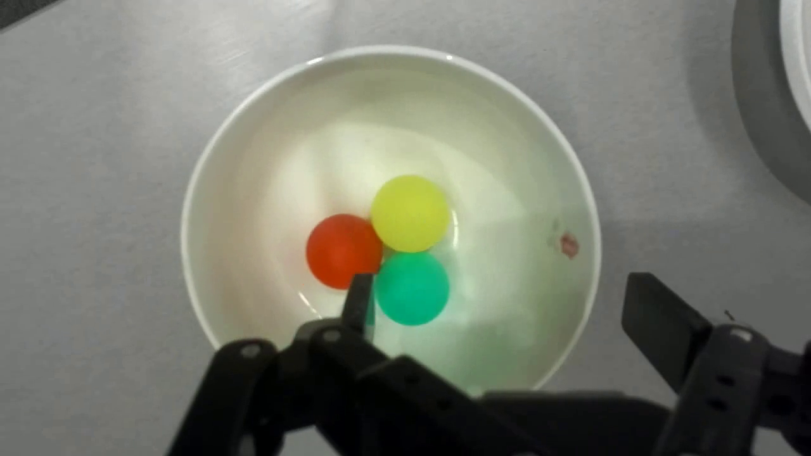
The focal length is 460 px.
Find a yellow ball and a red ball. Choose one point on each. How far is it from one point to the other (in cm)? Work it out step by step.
Yellow ball: pixel (410, 213), depth ≈ 22.7 cm
Red ball: pixel (343, 251), depth ≈ 22.8 cm
Gap across the image ≈ 3.8 cm
Depth gap = 22.8 - 22.7 = 0.1 cm
Straight-line distance = √(gap across the image² + depth gap²) = √(3.8² + 0.1²) = 3.8 cm
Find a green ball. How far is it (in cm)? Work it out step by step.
Location: (412, 289)
Opposite edges: (411, 253), (411, 325)
Apparent span = 325 - 253 = 72 px
Real span ≈ 3.8 cm
Depth = focal length · real span / apparent span = 460 · 3.8 / 72 = 24.3 cm
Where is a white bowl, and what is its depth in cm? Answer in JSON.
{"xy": [506, 246], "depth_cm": 25.1}
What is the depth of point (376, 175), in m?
0.251
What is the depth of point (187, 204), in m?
0.197
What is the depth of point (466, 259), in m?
0.262
